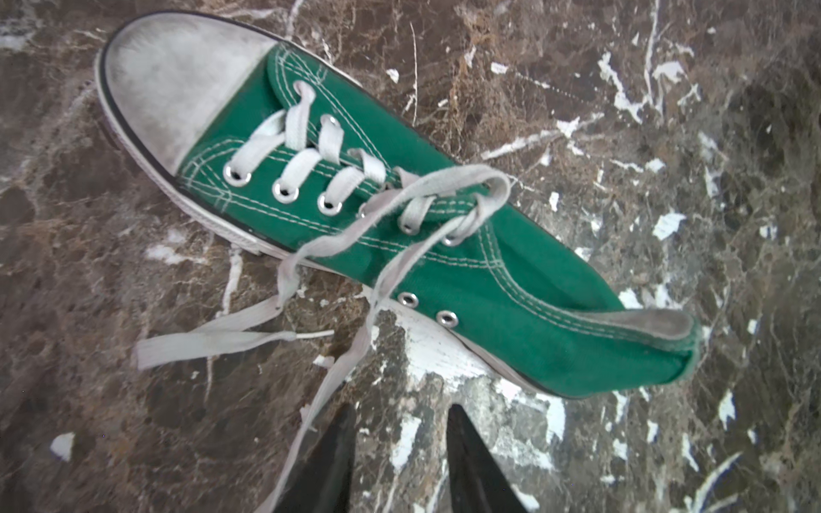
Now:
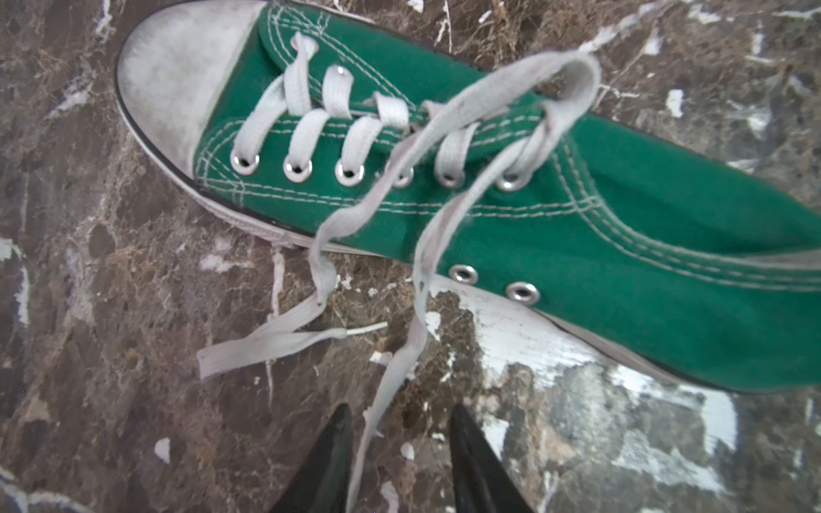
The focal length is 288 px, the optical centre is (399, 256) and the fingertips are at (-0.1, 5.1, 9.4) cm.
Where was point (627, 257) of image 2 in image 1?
[513, 302]
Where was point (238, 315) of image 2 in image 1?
[184, 309]
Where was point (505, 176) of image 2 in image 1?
[447, 236]
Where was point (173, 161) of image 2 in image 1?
[156, 155]
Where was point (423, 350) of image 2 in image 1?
[363, 357]
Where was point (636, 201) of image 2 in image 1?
[522, 266]
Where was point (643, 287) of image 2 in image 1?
[520, 323]
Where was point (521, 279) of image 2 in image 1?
[447, 309]
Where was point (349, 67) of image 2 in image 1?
[339, 118]
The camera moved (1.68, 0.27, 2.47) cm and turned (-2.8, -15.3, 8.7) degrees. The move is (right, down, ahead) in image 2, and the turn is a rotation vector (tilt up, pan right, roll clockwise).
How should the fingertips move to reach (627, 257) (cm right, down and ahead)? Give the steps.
Same point in image 1: (513, 302)
Lens distortion: small, but non-square pixels can throw off triangulation
Depth ~ 7.7 cm
Right of the camera = (x - centre x) * depth / focal length = (627 - 399) * 7.7 / 288 = 6.1 cm
Down from the camera = (y - centre y) * depth / focal length = (257 - 256) * 7.7 / 288 = 0.0 cm
From the fingertips = (right, down, depth) - fingertips = (6.1, 0.0, 7.7) - (-0.1, 5.1, 9.4) = (6.2, -5.1, -1.7) cm
If I closed now, would that point be between the fingertips? no
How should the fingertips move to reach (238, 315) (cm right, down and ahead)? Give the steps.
Same point in image 1: (184, 309)
Lens distortion: small
Corrected for the turn = (184, 309) rotated by (2.8, 15.3, -8.7) degrees = (294, 310)
Parallax in x = 294 - 238 = 56 px
Pixels from centre = 294 - 399 = -105 px
Depth = (focal length * move right - pixels from centre * move ahead) / parallax = (288 * 1.68 - (-105) * 2.47) / 56 = (483.84 - (-259.35)) / 56 = 743.19 / 56 = 13.3 cm
Right of the camera = (x - centre x) * depth / focal length = (238 - 399) * 13.3 / 288 = -7.4 cm
Down from the camera = (y - centre y) * depth / focal length = (315 - 256) * 13.3 / 288 = 2.7 cm
From the fingertips = (right, down, depth) - fingertips = (-7.4, 2.7, 13.3) - (-0.1, 5.1, 9.4) = (-7.3, -2.4, 3.9) cm
If I closed now, would that point be between the fingertips? no
